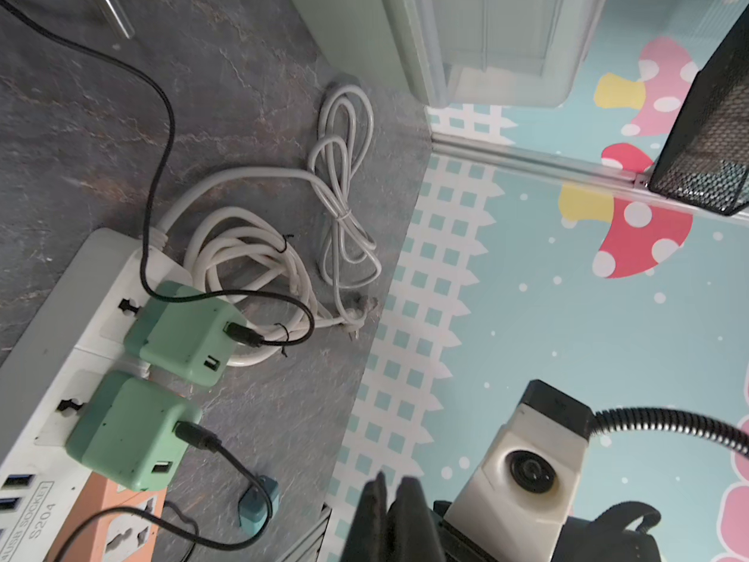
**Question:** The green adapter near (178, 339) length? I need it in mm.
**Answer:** 52 mm

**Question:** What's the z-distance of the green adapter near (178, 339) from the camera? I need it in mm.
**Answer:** 200 mm

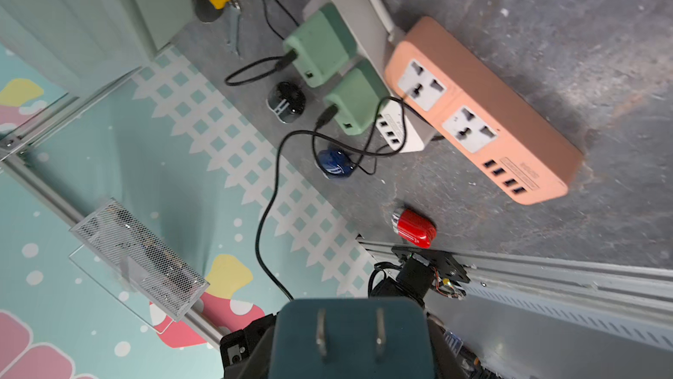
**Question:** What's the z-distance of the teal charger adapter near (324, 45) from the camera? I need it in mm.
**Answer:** 222 mm

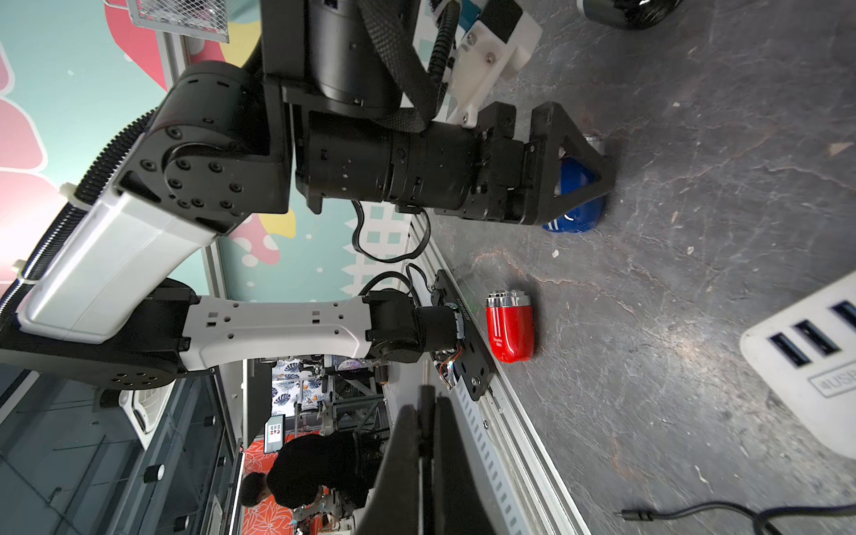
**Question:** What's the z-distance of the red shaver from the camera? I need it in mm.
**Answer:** 302 mm

